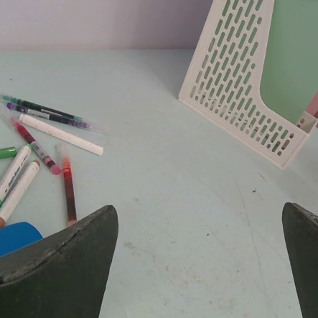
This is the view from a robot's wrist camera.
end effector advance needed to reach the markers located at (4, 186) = 13 cm
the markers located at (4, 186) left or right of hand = Left
